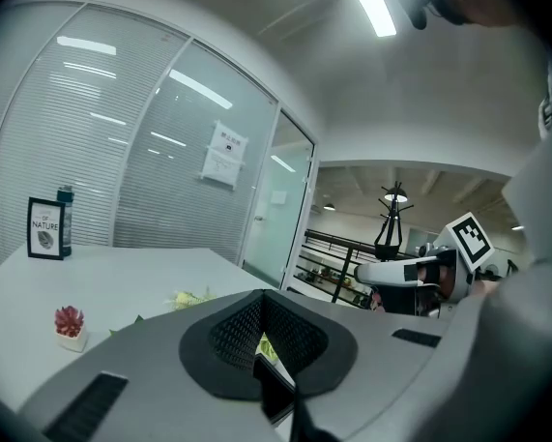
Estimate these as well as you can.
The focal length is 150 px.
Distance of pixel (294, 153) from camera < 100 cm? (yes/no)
no
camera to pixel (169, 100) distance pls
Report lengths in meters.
The depth is 0.682 m.
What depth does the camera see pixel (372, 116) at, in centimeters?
Looks like 177.8 cm.
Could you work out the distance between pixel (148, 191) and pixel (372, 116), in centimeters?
295.4 cm or so.
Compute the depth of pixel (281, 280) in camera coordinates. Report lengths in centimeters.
Roughly 213.4 cm from the viewpoint.
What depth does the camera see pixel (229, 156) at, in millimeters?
It's roughly 1136 mm from the lens.
